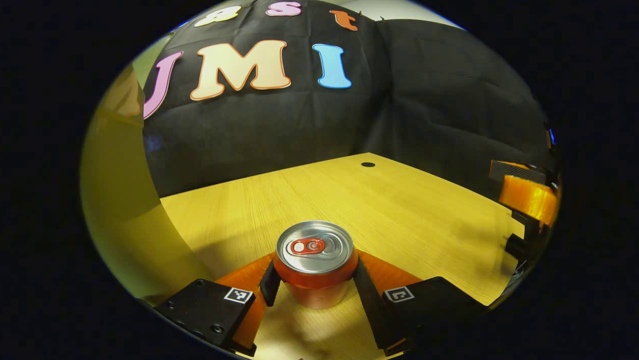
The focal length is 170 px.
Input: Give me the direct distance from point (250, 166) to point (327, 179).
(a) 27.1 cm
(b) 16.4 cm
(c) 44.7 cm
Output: a
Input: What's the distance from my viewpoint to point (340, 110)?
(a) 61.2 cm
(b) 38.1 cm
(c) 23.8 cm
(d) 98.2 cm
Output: a
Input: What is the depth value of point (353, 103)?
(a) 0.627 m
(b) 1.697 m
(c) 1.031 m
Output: a
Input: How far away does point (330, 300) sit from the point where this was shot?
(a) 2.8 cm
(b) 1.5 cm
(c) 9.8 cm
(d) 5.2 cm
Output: c
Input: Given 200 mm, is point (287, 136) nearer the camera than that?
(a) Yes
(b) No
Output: b
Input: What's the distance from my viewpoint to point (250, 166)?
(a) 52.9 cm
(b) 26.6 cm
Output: a
